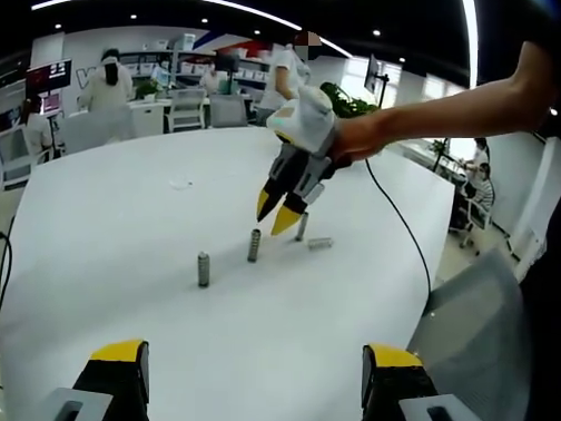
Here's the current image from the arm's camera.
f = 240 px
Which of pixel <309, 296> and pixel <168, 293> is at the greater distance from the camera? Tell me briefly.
It's pixel <309, 296>.
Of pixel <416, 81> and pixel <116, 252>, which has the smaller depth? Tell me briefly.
Pixel <116, 252>.
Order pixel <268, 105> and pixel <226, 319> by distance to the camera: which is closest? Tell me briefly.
It's pixel <226, 319>.
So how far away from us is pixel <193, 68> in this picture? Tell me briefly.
4759 millimetres, roughly.
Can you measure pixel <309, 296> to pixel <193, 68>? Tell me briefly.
roughly 6126 millimetres
